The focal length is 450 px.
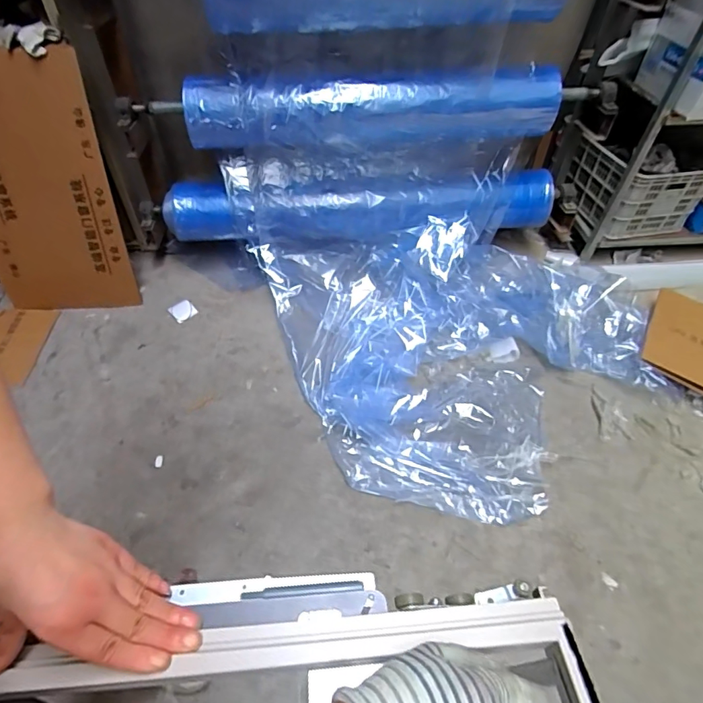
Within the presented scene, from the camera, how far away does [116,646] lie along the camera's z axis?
34.0 cm

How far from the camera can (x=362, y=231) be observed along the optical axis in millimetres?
1744

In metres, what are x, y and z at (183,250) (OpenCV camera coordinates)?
(-0.724, -0.441, 1.871)

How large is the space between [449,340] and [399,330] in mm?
194

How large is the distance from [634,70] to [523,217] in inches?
24.36

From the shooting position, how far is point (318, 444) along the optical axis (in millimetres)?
1419

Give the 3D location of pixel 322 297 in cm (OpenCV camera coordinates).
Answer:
(-11.6, -21.9, 175.6)

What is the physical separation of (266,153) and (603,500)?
1.523 m

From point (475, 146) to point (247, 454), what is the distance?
1.261 metres

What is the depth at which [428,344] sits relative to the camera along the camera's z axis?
1.655 meters

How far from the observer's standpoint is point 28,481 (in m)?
0.329

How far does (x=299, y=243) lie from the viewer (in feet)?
5.459

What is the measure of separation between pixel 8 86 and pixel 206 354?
1.029m

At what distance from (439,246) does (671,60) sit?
36.35 inches

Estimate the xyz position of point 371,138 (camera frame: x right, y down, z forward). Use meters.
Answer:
(0.067, -0.715, 1.438)

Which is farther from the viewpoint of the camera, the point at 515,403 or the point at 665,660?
the point at 515,403

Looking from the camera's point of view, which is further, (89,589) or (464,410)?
(464,410)

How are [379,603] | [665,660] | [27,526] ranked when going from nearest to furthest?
1. [27,526]
2. [379,603]
3. [665,660]

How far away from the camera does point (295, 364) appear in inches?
60.76

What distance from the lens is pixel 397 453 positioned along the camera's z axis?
1395 mm

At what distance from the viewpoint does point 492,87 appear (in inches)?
53.75

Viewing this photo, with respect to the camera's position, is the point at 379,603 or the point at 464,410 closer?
the point at 379,603

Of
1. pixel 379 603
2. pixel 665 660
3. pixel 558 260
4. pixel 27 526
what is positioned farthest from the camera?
pixel 558 260
